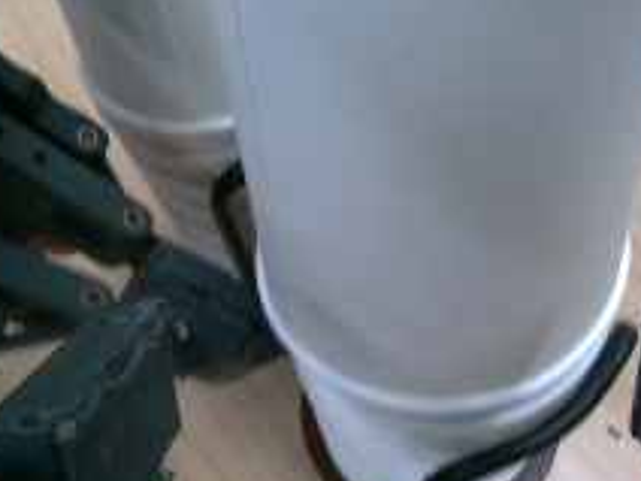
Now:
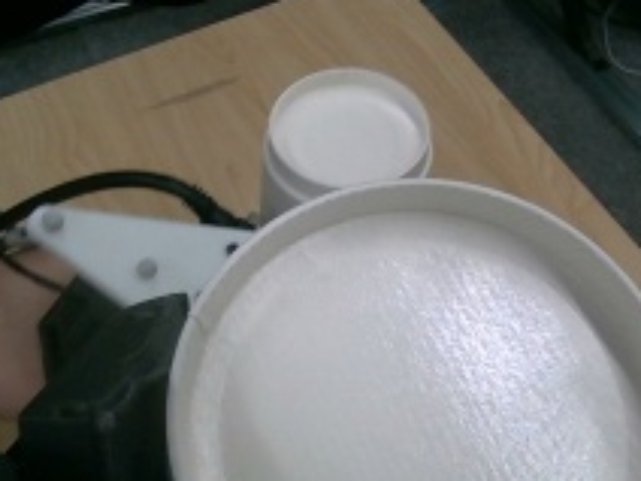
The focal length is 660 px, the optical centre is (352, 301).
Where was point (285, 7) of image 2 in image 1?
out of view
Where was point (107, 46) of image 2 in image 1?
hidden
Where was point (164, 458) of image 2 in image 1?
on the gripper
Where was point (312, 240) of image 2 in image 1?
moved
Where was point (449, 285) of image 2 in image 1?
out of view
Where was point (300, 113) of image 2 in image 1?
out of view
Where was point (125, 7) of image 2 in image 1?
out of view
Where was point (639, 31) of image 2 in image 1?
out of view
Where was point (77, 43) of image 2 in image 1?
hidden
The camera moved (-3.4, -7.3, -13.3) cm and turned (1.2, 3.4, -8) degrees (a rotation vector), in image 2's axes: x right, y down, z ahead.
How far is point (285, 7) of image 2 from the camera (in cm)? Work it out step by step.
In image 1: out of view, so can't triangulate
Estimated depth ≈ 63.5 cm
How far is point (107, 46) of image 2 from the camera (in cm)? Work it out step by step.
In image 1: hidden, so can't triangulate
Estimated depth ≈ 141.4 cm
